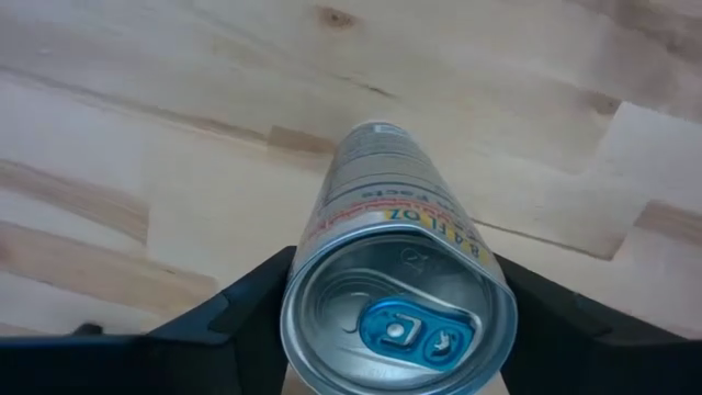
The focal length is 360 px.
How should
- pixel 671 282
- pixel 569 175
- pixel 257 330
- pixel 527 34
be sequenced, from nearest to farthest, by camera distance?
pixel 257 330, pixel 527 34, pixel 569 175, pixel 671 282

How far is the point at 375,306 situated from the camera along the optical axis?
73mm

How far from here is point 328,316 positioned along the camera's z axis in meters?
0.076

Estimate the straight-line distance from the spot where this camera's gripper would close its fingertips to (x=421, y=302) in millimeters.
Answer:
35

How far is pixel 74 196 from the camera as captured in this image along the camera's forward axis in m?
0.223

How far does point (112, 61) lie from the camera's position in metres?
0.192

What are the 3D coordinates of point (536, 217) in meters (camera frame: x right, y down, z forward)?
(0.109, 0.010, 0.211)

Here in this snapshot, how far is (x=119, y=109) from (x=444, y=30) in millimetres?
185

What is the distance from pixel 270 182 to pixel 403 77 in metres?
0.097

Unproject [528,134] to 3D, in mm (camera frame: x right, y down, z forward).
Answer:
(96, -36, 195)

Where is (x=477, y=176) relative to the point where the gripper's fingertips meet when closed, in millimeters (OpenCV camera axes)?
(61, -33, 95)

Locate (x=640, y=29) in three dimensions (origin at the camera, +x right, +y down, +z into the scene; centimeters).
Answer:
(14.1, -8.5, 17.4)

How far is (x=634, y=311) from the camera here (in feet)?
0.757

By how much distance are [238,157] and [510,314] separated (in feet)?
0.571

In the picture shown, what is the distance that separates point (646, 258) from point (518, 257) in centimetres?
7.8

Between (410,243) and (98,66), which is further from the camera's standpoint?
(98,66)

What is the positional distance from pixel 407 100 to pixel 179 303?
20.5 cm

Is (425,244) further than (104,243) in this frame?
No

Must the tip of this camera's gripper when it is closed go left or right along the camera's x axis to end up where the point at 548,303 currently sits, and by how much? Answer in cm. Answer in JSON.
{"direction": "right", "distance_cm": 2.9}

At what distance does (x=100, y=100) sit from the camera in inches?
7.88

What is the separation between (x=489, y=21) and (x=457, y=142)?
0.062 m

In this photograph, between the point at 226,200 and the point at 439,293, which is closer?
the point at 439,293

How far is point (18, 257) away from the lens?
0.241 meters

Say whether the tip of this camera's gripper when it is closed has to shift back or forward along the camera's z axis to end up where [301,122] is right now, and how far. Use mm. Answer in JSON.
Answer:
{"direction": "forward", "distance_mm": 89}

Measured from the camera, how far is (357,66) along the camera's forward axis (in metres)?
0.187

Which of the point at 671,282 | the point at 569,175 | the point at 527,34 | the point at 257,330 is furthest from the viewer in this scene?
the point at 671,282

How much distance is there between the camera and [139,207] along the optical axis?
0.731 feet
